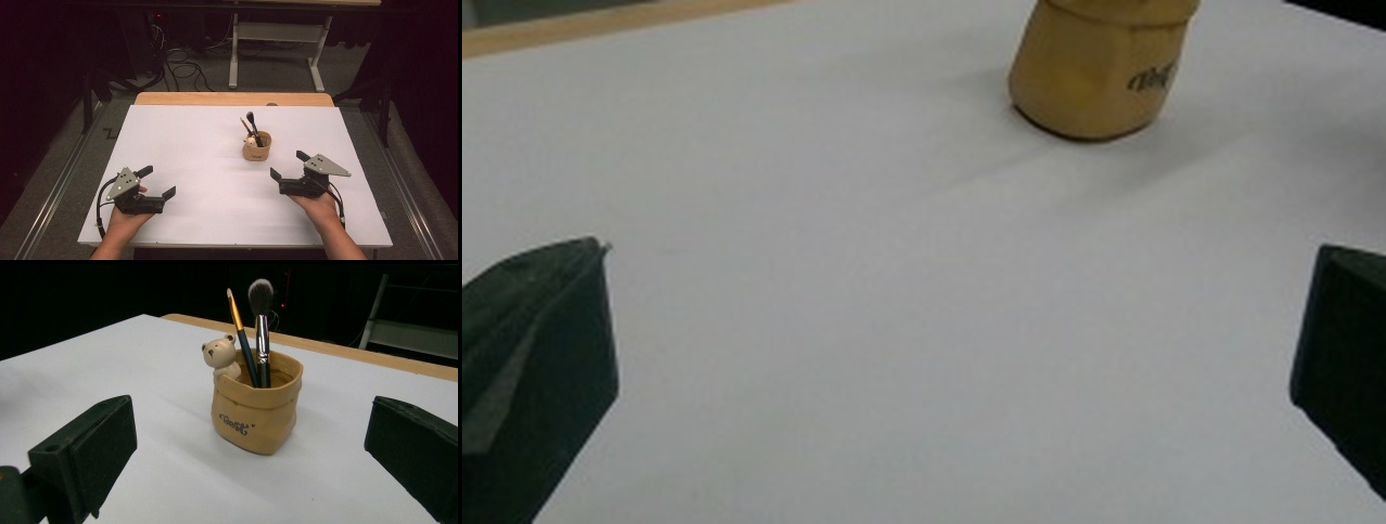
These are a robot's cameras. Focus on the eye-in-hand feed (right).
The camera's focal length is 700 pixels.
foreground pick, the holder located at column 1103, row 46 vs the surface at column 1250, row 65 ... holder located at column 1103, row 46
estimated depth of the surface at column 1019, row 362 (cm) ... 22.3
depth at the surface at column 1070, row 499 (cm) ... 18.7
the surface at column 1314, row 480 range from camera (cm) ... 20.3
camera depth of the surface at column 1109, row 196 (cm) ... 31.0
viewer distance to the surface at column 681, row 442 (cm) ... 18.5
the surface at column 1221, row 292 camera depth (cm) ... 26.4
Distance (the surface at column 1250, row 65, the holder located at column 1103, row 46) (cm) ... 19.2
